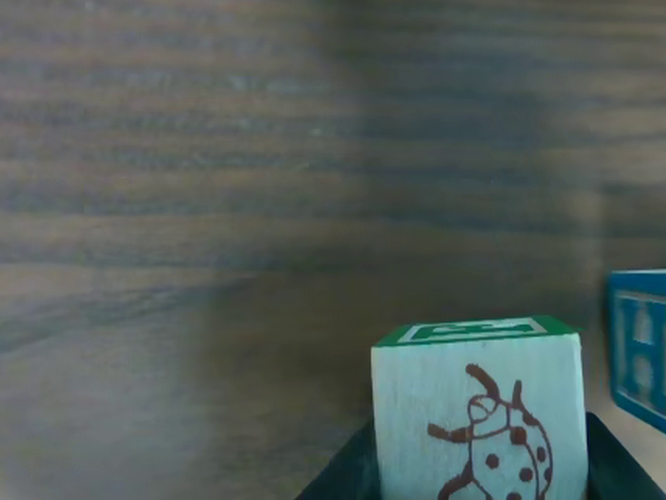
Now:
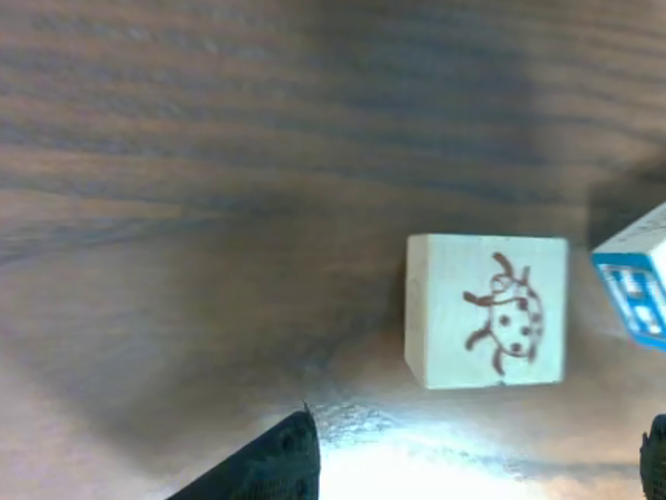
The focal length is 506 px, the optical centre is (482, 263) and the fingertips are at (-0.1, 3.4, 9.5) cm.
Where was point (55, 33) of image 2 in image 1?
[65, 85]
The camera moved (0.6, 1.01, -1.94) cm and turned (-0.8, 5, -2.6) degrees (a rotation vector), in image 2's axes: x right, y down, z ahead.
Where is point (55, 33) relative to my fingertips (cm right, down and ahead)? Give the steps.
In image 1: (65, 85)
Lens distortion: small
With the camera's turn undone = (65, 85) rotated by (0.8, -5, 2.6) degrees = (-8, 41)
Disparity in x = -8 - 55 = -63 px
Pixels from centre = -8 - 482 = -490 px
Depth = (focal length * move right - pixels from centre * move ahead) / disparity = (506 * 0.6 - (-490) * (-1.94)) / (-63) = (303.6 - 950.6) / (-63) = -647 / (-63) = 10.3 cm
Right of the camera: about -8.8 cm
Down from the camera: about -4.8 cm
Offset = (right, down, depth) - fingertips = (-8.8, -4.8, 10.3) - (-0.1, 3.4, 9.5) = (-8.7, -8.2, 0.8) cm
Would closing now pinch that exact spot? no
